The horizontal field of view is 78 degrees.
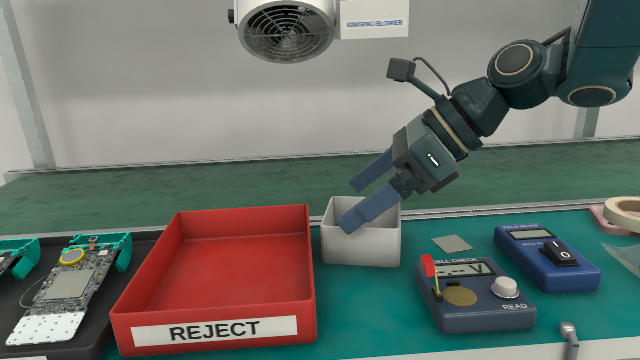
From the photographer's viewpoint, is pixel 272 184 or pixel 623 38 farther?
pixel 272 184

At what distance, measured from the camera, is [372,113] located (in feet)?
3.252

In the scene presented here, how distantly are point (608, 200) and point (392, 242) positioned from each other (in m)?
0.329

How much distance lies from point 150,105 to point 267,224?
0.592 metres

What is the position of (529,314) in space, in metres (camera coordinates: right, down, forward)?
(0.181, 0.116, 0.345)

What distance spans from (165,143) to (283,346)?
0.767 m

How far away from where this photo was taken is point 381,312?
0.382m

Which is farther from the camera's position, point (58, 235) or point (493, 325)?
point (58, 235)

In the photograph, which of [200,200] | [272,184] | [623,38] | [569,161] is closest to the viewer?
[623,38]

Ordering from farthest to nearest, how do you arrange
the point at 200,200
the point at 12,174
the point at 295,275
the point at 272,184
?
the point at 12,174, the point at 272,184, the point at 200,200, the point at 295,275

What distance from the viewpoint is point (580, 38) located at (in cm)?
29.1

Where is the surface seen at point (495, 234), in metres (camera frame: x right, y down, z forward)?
(0.214, 0.067, 0.487)

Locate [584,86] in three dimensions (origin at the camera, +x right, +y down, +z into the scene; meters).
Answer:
(0.226, -0.080, 0.341)

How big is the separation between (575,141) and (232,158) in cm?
76.5

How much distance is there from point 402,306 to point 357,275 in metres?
0.068

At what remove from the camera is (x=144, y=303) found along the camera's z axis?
39.2cm

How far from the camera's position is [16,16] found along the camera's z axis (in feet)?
2.859

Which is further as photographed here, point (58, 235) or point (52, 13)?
point (52, 13)

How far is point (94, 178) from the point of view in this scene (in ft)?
2.660

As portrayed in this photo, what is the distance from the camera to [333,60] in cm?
94.2

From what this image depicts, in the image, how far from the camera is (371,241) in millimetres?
443

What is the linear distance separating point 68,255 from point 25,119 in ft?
1.837

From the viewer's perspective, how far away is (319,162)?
0.850 metres
